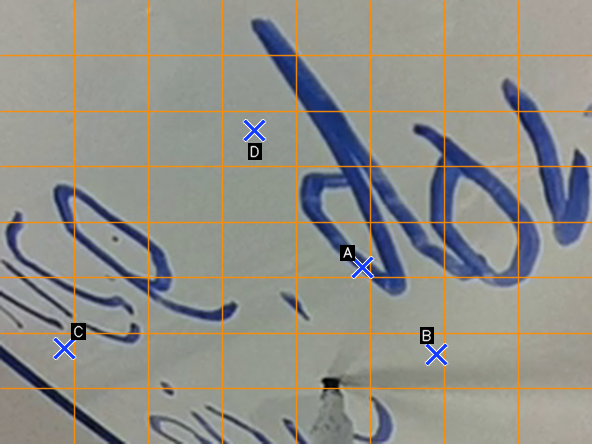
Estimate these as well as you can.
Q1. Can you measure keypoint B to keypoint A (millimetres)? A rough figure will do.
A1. 25 mm

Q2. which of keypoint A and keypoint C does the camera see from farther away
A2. keypoint C

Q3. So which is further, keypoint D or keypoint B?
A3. keypoint B

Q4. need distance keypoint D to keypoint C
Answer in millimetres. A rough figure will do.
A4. 107 mm

